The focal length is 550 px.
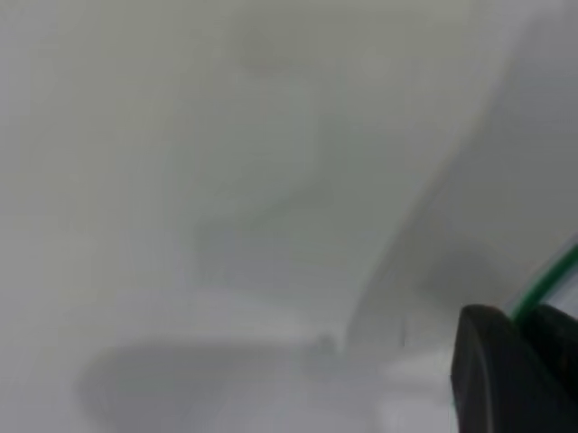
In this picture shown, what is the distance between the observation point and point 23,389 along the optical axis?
19.5cm

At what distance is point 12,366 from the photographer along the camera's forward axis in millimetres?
196

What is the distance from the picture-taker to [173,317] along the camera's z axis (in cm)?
20.7

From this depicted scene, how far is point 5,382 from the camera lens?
19.5 cm

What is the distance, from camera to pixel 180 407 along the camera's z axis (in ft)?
0.66

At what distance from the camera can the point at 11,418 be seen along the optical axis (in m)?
0.19
